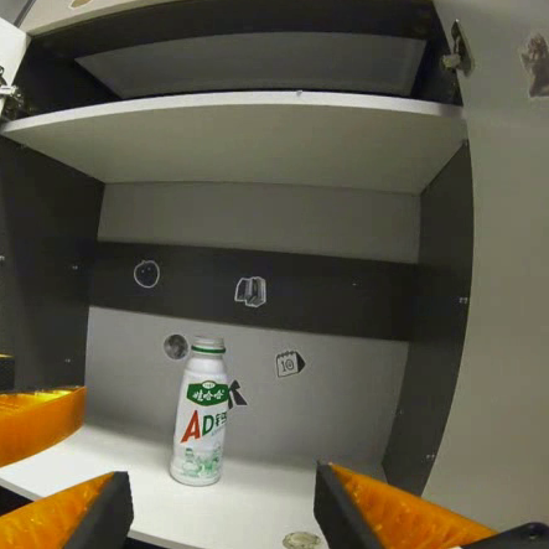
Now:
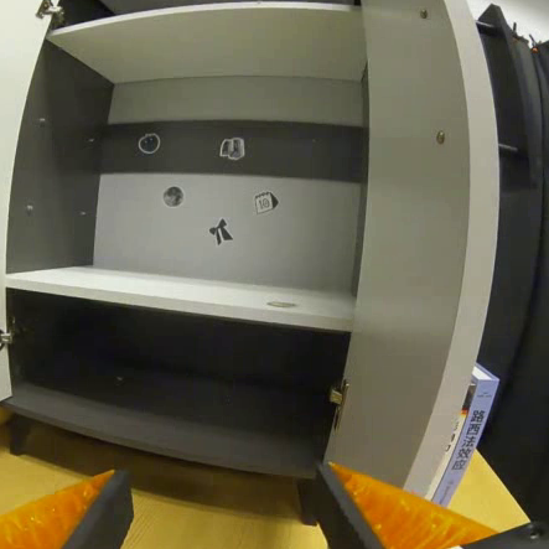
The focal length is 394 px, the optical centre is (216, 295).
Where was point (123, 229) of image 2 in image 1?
[117, 382]
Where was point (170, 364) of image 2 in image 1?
hidden
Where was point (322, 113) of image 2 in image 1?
[369, 244]
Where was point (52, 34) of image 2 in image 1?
[6, 128]
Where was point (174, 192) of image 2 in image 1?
[176, 341]
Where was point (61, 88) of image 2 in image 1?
[26, 200]
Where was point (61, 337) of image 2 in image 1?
hidden
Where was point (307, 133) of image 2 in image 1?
[350, 273]
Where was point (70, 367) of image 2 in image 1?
hidden
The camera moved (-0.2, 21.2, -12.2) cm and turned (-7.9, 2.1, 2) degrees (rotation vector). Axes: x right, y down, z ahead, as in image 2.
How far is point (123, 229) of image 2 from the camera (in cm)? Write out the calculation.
In image 1: (117, 382)
Lens distortion: too large to triangulate
Estimated depth ≈ 73.2 cm
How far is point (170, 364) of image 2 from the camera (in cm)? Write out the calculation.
In image 1: hidden, so can't triangulate
Estimated depth ≈ 80.8 cm
